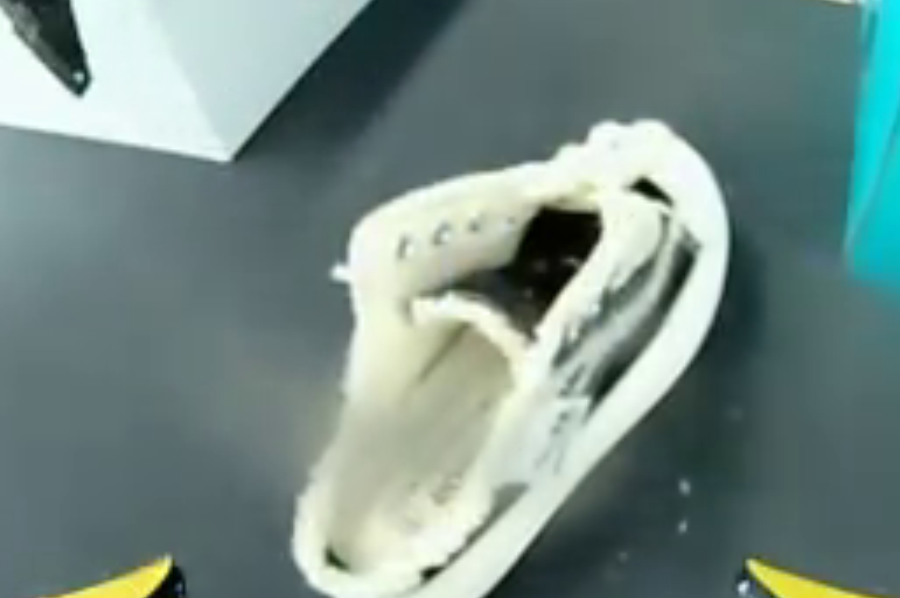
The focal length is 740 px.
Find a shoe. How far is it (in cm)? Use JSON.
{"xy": [506, 326], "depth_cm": 26.1}
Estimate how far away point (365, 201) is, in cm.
42.5
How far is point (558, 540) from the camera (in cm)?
29.4
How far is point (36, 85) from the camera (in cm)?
49.2
